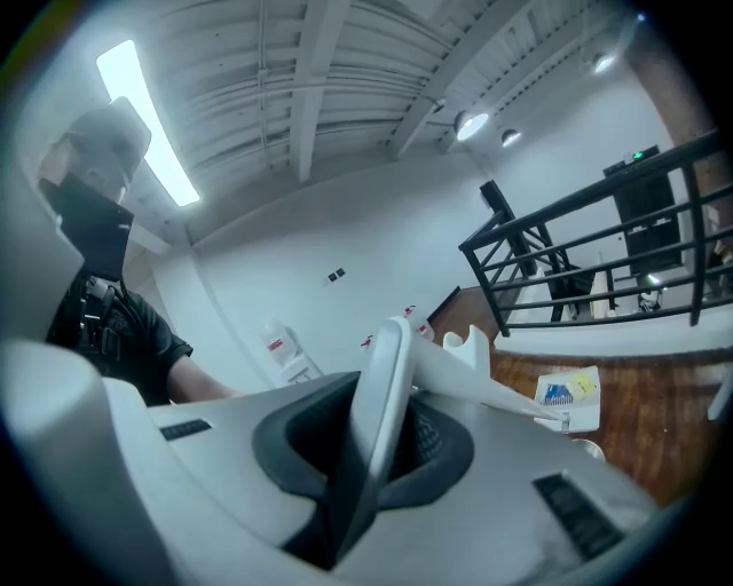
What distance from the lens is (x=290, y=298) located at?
1897 mm

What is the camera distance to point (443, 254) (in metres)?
2.755

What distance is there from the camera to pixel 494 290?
1113mm

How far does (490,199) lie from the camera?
5.018 feet

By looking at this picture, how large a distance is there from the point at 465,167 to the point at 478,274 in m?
4.150

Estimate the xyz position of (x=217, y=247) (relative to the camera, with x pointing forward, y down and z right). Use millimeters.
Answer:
(1622, -500, -1753)

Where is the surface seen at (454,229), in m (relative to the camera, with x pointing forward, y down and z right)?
(2.930, -1.140, 1.635)

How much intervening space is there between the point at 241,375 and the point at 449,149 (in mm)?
5678

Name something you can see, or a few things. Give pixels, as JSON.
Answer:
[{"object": "pan", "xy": [592, 449]}]

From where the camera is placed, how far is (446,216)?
2.897m

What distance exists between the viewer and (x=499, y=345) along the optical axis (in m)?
1.219

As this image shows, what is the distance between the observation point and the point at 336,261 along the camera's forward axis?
2133 millimetres

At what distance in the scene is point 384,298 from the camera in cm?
230.1

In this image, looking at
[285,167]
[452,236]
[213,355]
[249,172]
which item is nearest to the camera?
[213,355]

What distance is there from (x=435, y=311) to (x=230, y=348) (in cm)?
270.0

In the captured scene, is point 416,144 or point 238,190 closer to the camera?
point 238,190

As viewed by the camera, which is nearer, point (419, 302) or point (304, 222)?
point (304, 222)

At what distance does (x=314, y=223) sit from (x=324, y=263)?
21.45 inches
